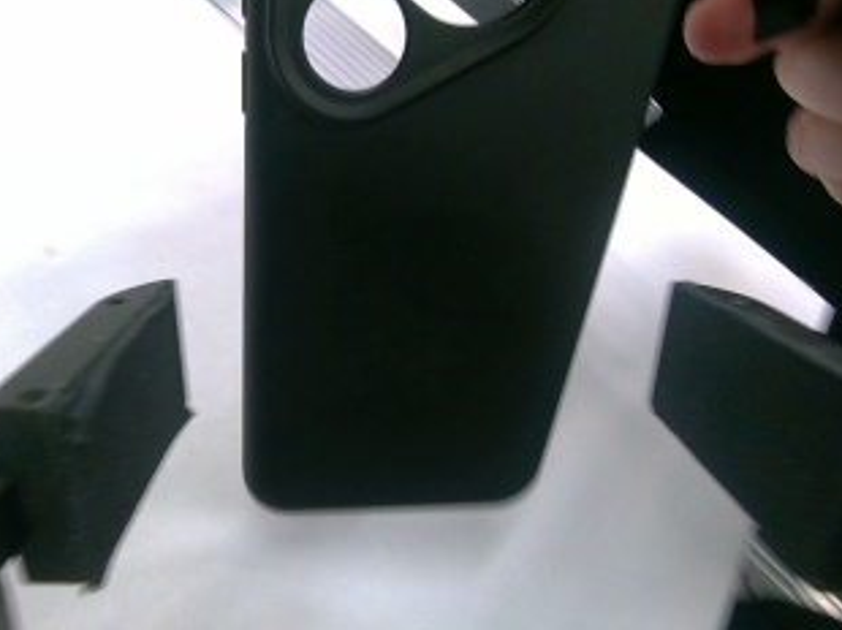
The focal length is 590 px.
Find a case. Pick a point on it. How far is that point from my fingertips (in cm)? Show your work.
Where the fingertips would meet: at (411, 315), depth ≈ 11.2 cm
Case: at (422, 251), depth ≈ 11.8 cm
Ahead = object depth - fingertip depth = 11.8 - 11.2 = 0.6 cm
Right of the fingertips ≈ 0.3 cm
Down from the fingertips ≈ -1.3 cm
Distance = √(ahead² + right² + down²) = √(0.6² + 0.3² + (-1.3)²) = 1.5 cm
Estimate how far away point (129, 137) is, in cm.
24.7
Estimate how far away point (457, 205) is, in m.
0.114
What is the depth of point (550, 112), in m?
0.109
